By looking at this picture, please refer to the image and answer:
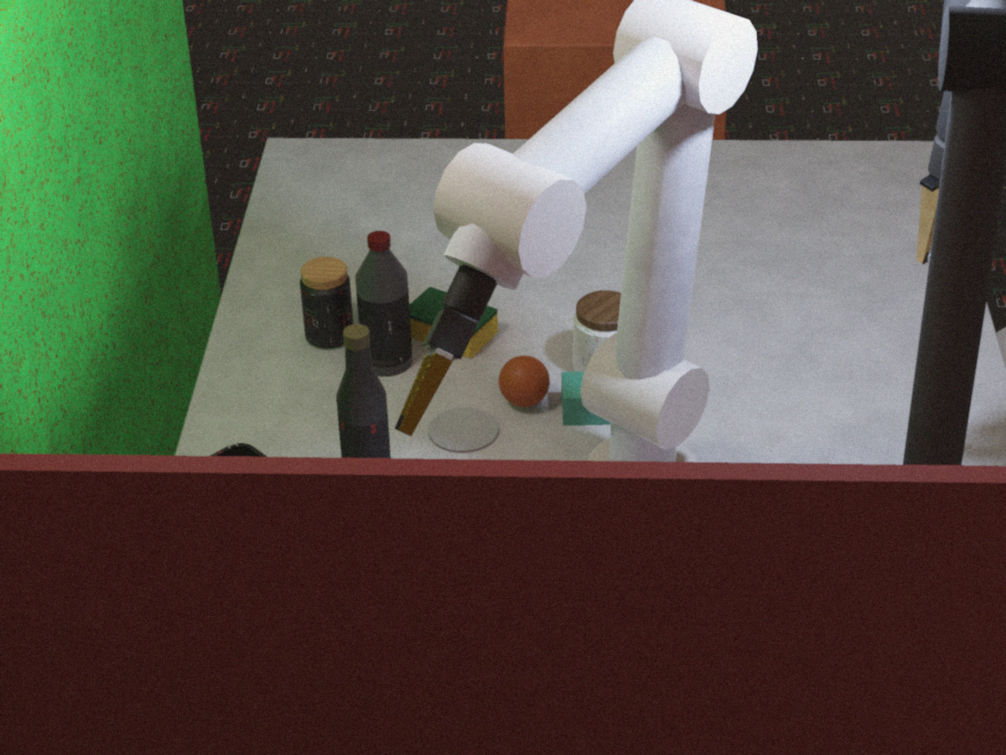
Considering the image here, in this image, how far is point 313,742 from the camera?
5.186ft

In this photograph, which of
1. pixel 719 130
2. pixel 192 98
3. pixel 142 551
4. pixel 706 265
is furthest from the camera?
pixel 719 130

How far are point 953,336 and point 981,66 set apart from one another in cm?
28.6

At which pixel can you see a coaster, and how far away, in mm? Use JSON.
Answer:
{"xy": [463, 429], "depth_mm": 2378}

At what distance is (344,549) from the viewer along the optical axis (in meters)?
1.45

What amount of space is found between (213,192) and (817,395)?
260.5cm

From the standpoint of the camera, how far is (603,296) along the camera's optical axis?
8.016ft

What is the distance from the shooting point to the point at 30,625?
4.960ft

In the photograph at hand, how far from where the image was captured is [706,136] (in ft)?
6.58

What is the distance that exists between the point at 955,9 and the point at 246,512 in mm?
779

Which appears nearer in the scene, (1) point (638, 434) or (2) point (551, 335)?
(1) point (638, 434)

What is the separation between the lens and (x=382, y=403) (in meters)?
2.21

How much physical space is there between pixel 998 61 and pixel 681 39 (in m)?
0.38

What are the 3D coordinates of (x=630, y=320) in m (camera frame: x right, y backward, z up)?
(0.145, -2.122, 0.064)

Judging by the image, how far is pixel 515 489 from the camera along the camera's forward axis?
1405 mm

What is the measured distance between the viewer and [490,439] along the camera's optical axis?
2362 millimetres

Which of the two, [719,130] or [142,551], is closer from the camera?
[142,551]

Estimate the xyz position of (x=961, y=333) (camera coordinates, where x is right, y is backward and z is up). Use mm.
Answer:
(447, -1816, 43)
